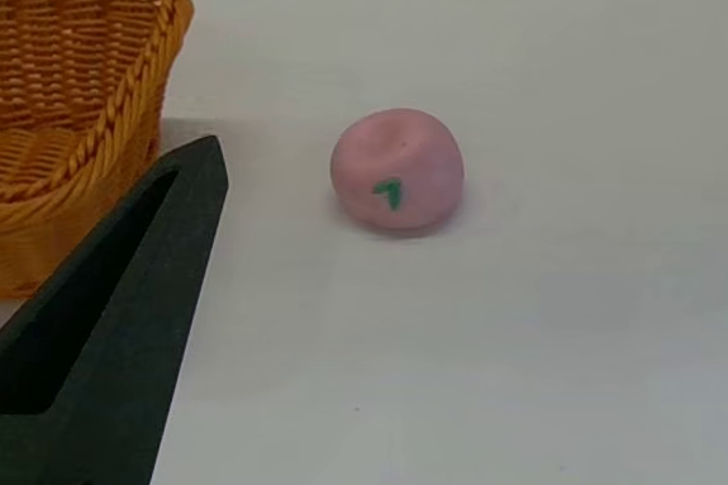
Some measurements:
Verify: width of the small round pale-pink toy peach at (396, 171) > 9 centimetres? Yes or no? no
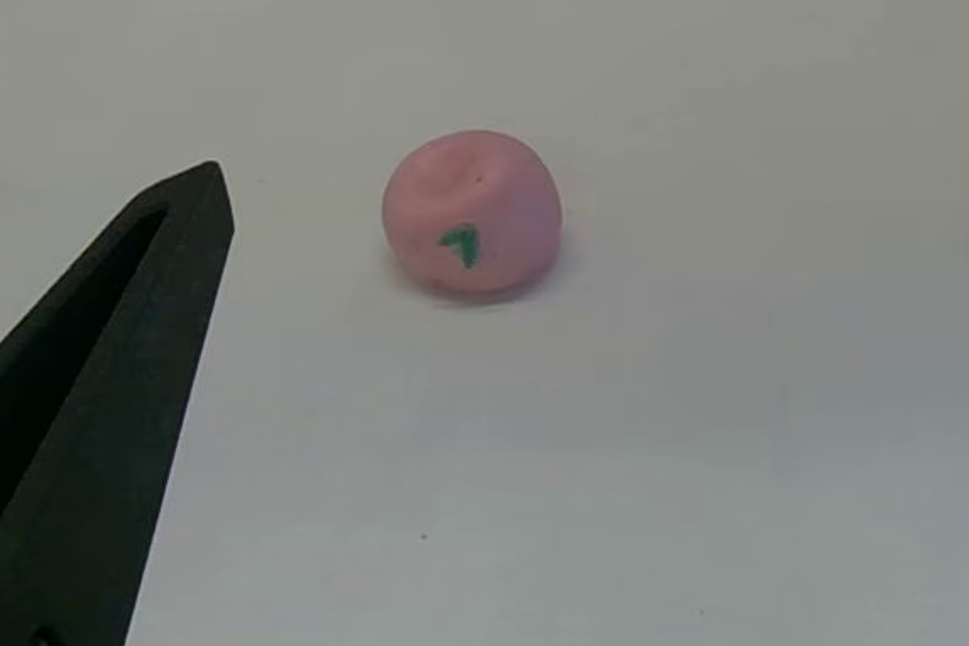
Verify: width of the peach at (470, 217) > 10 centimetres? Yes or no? no
